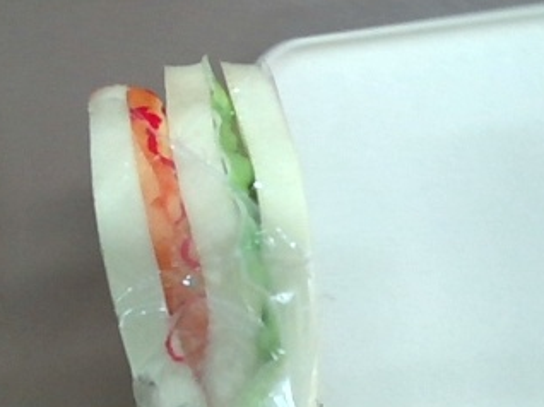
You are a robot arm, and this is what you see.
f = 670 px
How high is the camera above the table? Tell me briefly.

The camera is at 36.3 centimetres.

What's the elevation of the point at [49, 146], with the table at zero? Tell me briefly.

It's 0.0 centimetres up.

